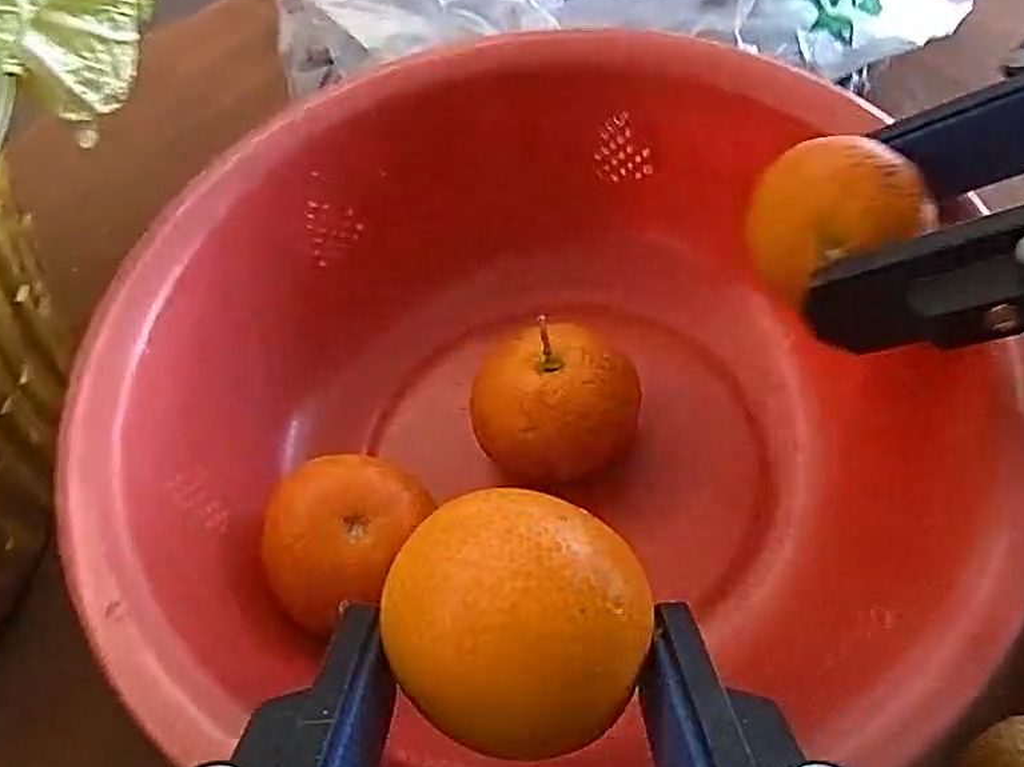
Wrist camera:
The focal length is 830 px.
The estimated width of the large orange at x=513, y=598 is 3.5 cm.
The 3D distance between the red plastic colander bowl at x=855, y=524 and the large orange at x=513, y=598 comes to 9.5 cm.
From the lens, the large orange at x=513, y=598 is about 9.8 cm away.
